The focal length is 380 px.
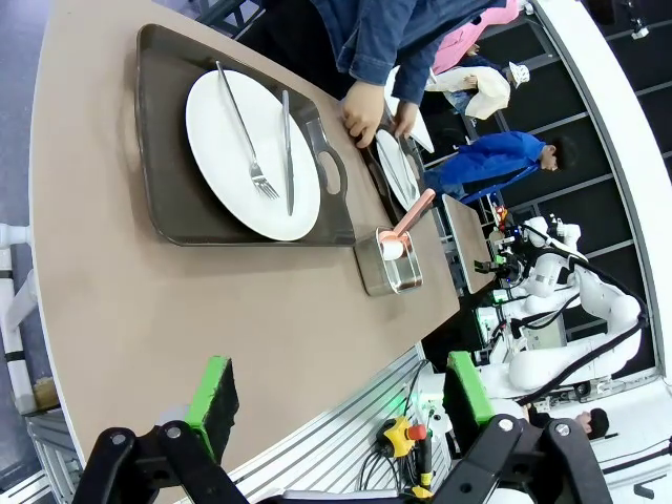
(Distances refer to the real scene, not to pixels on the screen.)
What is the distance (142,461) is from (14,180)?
1.387 m

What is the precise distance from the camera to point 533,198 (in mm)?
4281

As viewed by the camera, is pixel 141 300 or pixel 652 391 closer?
pixel 141 300

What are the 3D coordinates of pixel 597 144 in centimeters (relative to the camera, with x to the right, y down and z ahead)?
(318.5, -137.5, 371.7)

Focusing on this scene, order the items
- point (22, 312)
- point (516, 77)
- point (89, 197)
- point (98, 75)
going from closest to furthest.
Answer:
1. point (89, 197)
2. point (98, 75)
3. point (22, 312)
4. point (516, 77)

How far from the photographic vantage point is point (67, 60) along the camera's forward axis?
0.282 meters

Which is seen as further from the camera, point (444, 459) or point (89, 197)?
point (444, 459)

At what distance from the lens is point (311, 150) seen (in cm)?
63.9

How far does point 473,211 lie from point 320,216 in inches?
97.32

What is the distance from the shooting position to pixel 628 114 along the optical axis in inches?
131.85

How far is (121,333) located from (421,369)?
40.52 inches

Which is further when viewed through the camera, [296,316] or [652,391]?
[652,391]

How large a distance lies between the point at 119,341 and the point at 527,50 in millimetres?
5372

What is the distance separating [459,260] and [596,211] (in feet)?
10.038

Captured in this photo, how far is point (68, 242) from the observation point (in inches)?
10.25

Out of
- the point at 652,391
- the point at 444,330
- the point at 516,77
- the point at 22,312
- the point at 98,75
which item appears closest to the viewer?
the point at 98,75

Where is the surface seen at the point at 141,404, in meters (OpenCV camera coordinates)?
(-0.163, 0.123, 0.276)

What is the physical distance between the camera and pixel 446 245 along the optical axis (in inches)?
87.41

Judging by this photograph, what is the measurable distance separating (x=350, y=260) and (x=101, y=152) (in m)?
0.448

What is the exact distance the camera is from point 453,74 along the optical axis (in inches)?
109.74

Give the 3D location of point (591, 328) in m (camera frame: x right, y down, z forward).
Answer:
(3.271, 0.898, 4.051)

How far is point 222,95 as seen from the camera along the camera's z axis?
0.459 metres

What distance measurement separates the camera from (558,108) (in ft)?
12.910
